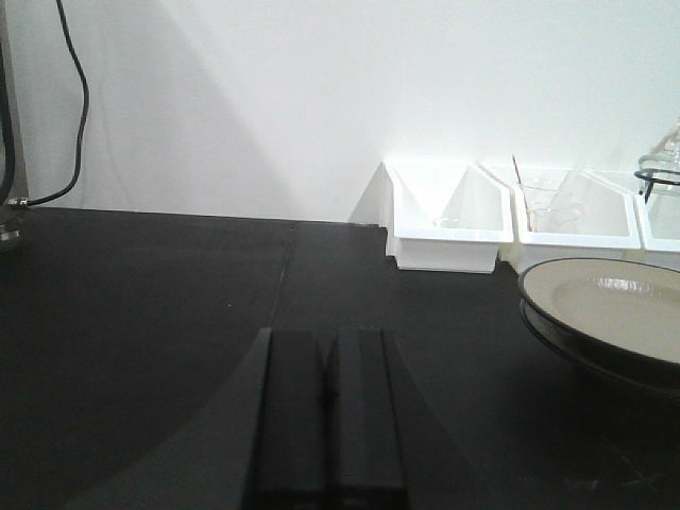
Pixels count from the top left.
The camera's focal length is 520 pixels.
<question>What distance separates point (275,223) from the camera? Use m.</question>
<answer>0.866</answer>
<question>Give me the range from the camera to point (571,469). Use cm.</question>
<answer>36.1</answer>
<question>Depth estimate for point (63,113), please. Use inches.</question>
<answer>33.4</answer>
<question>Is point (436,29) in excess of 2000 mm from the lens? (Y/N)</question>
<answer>N</answer>
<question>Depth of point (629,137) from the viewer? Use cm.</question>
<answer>84.7</answer>
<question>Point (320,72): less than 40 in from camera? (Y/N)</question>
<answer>Y</answer>
